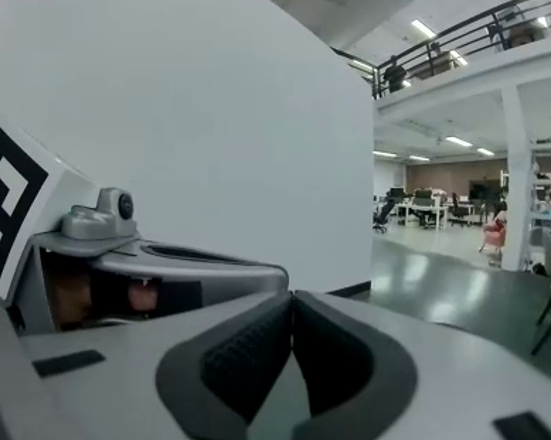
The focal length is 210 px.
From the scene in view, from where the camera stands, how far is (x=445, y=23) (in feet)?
10.60

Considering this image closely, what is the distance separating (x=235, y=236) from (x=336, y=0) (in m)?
6.33

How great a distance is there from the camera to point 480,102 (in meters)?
2.15

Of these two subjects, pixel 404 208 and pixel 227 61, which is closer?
pixel 227 61

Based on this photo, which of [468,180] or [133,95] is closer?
[133,95]

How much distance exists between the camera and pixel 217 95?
1205mm

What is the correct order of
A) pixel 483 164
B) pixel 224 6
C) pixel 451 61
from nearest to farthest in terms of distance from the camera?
pixel 224 6, pixel 451 61, pixel 483 164

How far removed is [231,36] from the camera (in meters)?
1.16

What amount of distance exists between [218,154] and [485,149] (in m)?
7.56

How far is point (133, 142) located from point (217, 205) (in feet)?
2.07

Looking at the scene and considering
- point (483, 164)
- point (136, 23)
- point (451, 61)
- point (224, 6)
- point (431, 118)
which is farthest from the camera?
point (483, 164)

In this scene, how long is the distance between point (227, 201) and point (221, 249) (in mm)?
316

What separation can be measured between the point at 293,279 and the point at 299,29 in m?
2.07

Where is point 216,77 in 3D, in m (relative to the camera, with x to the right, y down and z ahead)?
(-0.404, -0.910, 1.177)

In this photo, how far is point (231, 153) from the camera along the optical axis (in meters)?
1.31

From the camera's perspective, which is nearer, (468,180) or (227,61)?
(227,61)

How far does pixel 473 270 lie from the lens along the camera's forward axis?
6.998ft

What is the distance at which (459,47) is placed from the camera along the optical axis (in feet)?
6.76

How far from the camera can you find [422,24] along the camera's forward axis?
11.426 feet

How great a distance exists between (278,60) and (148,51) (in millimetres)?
912

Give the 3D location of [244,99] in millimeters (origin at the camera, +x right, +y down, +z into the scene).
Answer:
(-220, -793, 1278)

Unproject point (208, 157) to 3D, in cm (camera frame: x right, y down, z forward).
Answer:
(-41.6, -37.6, 126.0)

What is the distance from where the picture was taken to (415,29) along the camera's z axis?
12.583ft
